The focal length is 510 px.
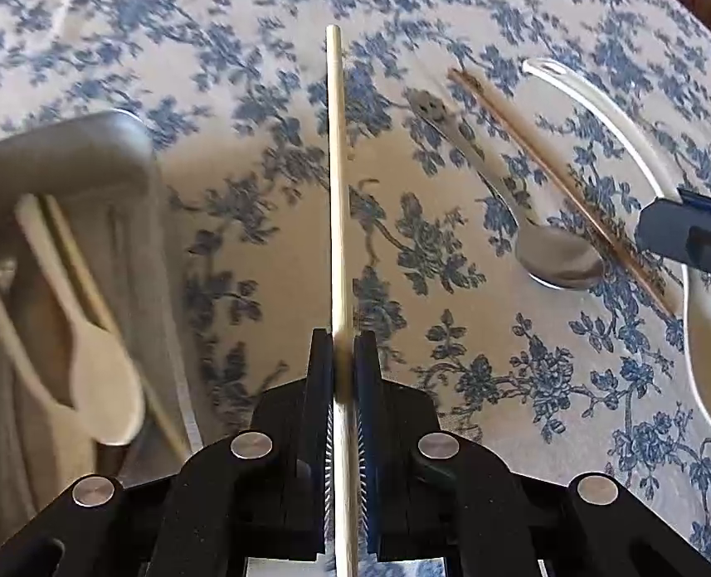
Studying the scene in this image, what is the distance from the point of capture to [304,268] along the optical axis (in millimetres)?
241

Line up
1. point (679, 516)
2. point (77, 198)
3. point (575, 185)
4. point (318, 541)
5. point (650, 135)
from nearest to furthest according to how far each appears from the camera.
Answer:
point (318, 541), point (679, 516), point (77, 198), point (575, 185), point (650, 135)

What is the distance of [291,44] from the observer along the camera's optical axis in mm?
319

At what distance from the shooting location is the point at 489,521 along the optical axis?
0.066m

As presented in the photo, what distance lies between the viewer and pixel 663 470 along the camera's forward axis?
20.2 cm

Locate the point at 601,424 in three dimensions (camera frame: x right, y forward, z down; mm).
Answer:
(113, 213, 66)

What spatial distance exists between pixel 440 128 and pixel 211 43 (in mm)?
171

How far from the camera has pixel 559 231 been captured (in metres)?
0.254

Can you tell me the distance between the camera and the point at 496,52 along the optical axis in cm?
33.1

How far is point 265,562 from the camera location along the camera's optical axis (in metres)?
0.180

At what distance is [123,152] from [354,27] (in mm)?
196

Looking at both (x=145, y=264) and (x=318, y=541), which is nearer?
(x=318, y=541)

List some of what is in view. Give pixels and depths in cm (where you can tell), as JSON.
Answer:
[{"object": "pale chopstick", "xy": [338, 168]}, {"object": "metal spoon", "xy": [545, 253], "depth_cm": 24.7}, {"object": "grey utensil tray", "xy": [47, 152], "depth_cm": 21.6}, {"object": "brown chopstick", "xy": [553, 176], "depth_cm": 27.5}]

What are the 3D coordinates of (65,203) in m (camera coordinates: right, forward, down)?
(-0.158, 0.243, -0.042)

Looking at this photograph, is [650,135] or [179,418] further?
[650,135]

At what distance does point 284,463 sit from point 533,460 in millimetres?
158

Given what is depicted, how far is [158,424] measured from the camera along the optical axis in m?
0.201

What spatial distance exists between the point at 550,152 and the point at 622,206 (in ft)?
0.184
